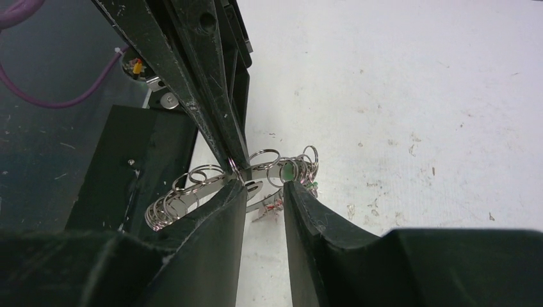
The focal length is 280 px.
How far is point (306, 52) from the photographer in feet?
1.567

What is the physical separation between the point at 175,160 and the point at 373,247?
38.3 cm

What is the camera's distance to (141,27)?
0.443 ft

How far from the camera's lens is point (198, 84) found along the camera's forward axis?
0.490ft

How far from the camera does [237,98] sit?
0.192m

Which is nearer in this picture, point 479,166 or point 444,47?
point 479,166

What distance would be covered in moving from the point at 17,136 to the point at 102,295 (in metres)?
0.505

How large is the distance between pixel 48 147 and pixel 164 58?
365 millimetres

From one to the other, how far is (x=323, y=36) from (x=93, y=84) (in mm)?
388

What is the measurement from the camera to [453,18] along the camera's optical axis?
52.2cm

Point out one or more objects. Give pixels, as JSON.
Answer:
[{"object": "green tag", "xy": [290, 171]}]

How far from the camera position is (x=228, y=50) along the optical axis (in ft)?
0.591

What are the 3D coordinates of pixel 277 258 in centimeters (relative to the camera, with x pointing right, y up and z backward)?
(1.0, -13.1, -34.5)

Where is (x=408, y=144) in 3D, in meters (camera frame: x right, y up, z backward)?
(0.208, 0.013, -0.413)

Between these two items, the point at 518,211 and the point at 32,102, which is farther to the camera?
the point at 32,102

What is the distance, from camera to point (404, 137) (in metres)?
0.417

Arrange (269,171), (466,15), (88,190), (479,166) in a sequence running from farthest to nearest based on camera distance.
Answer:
(466,15) > (479,166) > (88,190) > (269,171)

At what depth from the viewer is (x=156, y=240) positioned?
2.82 inches
